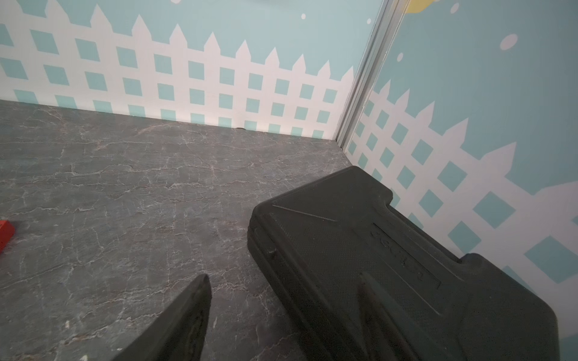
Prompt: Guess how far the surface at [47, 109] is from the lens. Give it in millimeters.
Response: 361mm, roughly.

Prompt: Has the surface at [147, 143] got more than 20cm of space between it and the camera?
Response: yes

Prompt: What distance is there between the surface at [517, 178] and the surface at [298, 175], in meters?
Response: Somewhere around 0.28m.

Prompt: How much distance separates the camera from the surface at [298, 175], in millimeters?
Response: That's 376mm.

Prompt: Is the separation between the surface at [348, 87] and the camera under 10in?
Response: no

